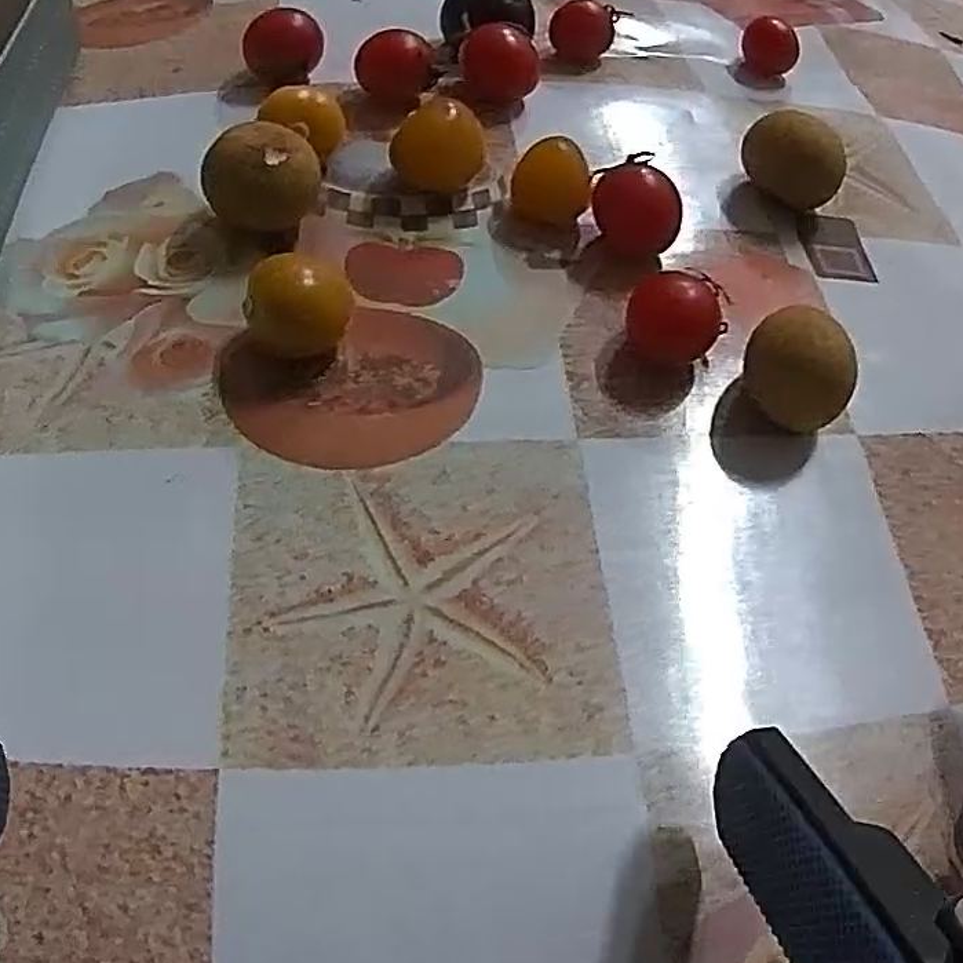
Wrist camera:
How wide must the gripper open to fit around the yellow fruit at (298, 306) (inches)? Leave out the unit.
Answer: 0.8
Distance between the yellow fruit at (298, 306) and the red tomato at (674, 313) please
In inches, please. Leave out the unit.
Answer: 2.9
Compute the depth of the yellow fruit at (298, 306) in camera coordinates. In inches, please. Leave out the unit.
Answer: 6.2
